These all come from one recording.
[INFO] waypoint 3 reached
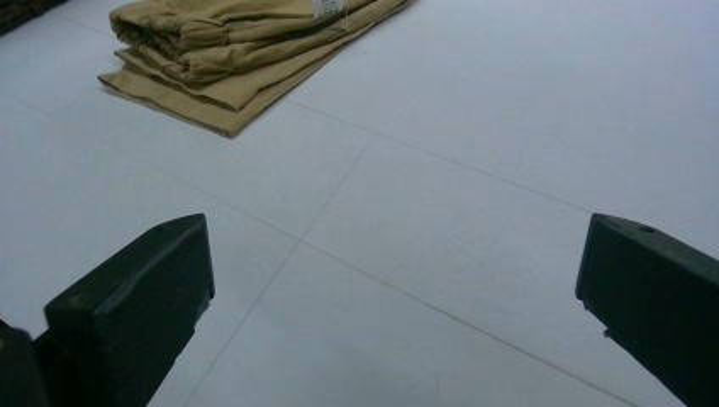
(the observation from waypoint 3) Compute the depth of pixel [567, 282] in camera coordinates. approx. 192 mm
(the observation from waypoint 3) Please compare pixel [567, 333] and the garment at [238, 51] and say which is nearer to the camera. pixel [567, 333]
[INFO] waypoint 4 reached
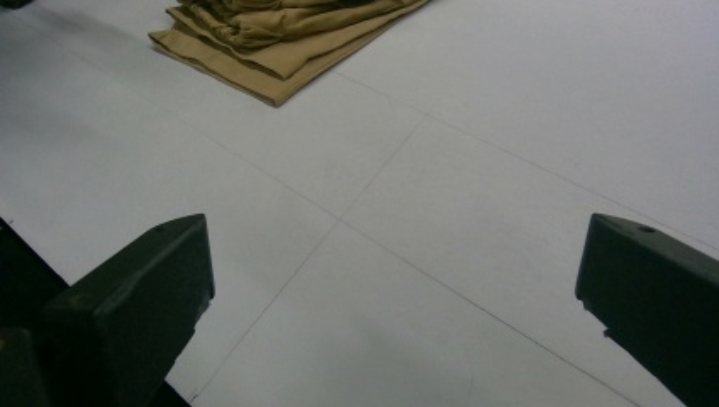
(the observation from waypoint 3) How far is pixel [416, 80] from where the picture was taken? approx. 284 mm
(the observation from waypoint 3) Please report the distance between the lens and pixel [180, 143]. approx. 252 mm
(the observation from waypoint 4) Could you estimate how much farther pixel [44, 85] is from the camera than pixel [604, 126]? approx. 38 mm
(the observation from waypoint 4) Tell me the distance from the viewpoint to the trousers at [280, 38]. approx. 266 mm
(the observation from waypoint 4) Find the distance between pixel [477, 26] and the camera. approx. 284 mm
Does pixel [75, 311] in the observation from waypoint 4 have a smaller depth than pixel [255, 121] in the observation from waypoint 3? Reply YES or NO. YES
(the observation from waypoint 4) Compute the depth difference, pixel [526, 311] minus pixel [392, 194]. approx. -36 mm
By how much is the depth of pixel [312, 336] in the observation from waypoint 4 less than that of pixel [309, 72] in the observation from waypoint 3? 114 mm
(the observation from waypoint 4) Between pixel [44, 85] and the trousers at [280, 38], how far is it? approx. 176 mm
